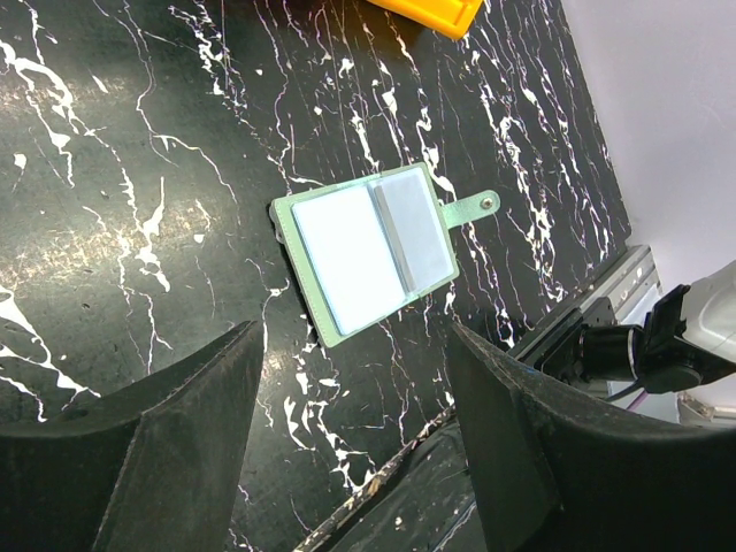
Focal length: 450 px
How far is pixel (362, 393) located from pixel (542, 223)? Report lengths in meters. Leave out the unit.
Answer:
0.316
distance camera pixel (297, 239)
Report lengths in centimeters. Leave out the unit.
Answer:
29.8
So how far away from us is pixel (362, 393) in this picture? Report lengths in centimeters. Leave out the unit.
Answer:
32.1
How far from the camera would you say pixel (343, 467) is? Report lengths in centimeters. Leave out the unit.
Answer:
30.2
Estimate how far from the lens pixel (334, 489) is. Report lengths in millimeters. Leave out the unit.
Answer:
296
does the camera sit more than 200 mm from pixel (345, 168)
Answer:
yes
